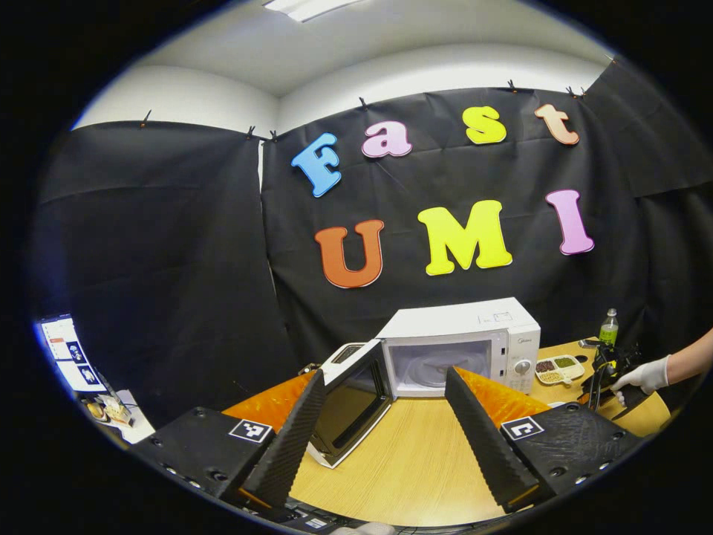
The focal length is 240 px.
### Which is the more distant of point (526, 242) and point (264, 350)?
point (264, 350)

### Is point (479, 293) at less than 170 centimeters from the camera?
yes

### What distance is there between point (478, 273) and point (264, 350)? (Unit: cm)
99.5 centimeters

### Kindly provide the distance between point (437, 365) and point (479, 293). (Unit: cm)
36.2 centimeters

